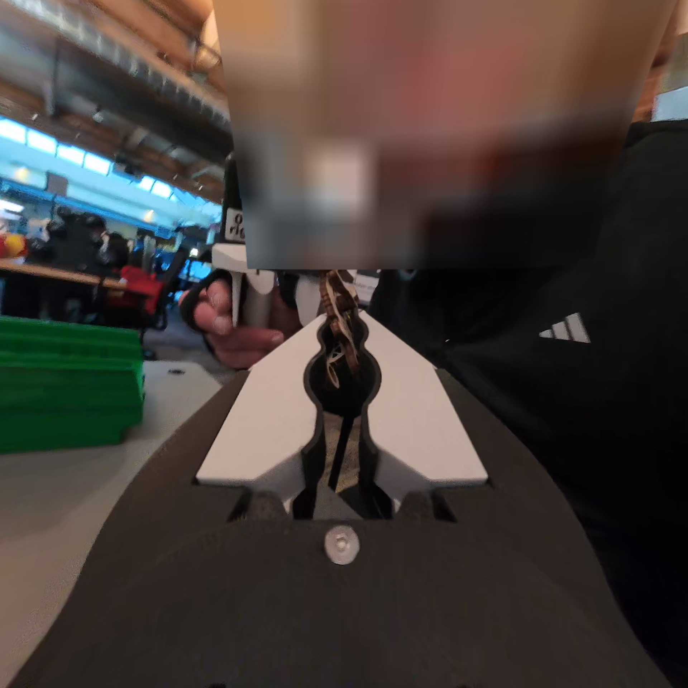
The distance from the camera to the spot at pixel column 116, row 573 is 4.9 cm.
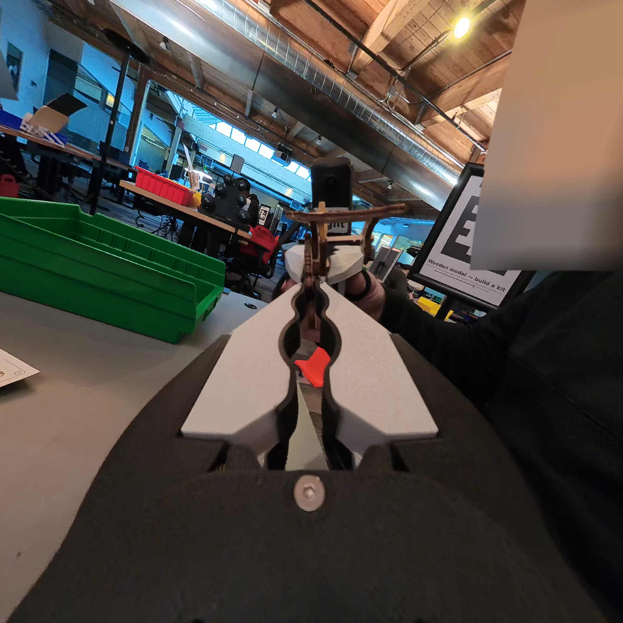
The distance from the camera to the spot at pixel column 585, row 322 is 24.2 cm.
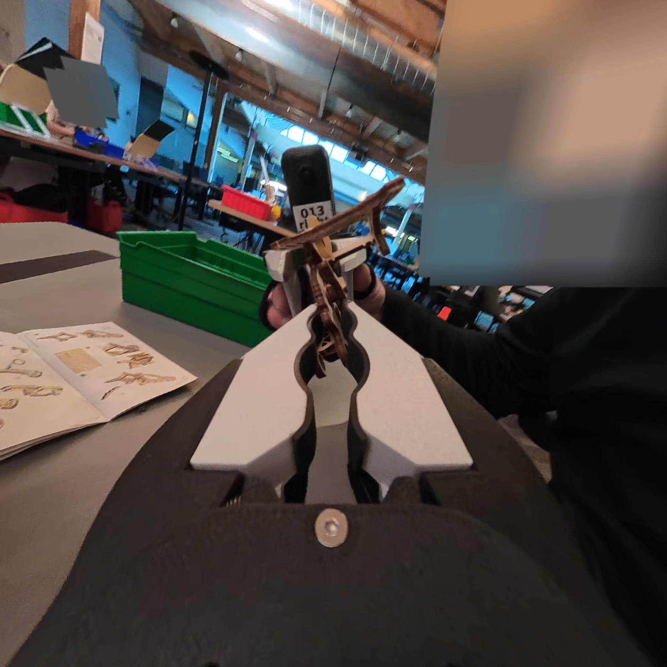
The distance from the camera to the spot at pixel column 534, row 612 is 4.0 cm.
